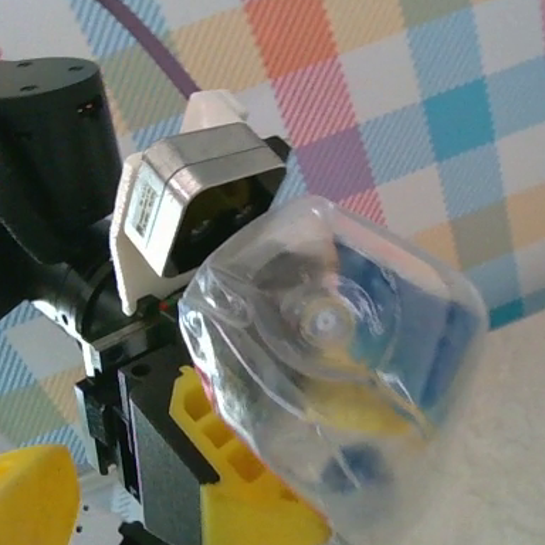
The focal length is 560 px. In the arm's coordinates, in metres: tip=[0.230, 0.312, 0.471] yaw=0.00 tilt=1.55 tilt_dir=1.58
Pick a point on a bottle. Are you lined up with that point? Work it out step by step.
Bottle: pixel (329, 389)
Spot straight below the gripper: below the image
Error right in the image ~ 0.002 m
Error up in the image ~ 0.022 m
Image right, in the arm's axes = (cos(yaw), sin(yaw)) = (cos(0.00), sin(0.00)) = (1.000, 0.000)
Image up, in the arm's axes = (-sin(yaw), cos(yaw)) = (0.000, 1.000)
Move = error right * image right + error up * image up = 0.002 * (1.000, 0.000) + 0.022 * (0.000, 1.000) = (0.002, 0.022) m
Goal = tip + move = (0.230, 0.312) + (0.002, 0.022) = (0.232, 0.334) m
Length of the move = sqrt(0.002**2 + 0.022**2) = 0.022 m
Lined up (within 0.02 m)? 0.022 >= 0.02, so no
